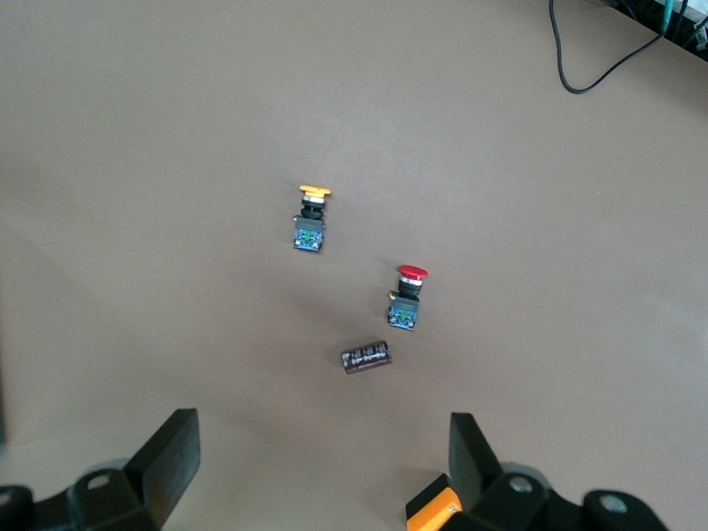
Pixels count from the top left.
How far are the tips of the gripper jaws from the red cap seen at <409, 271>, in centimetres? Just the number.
38.4
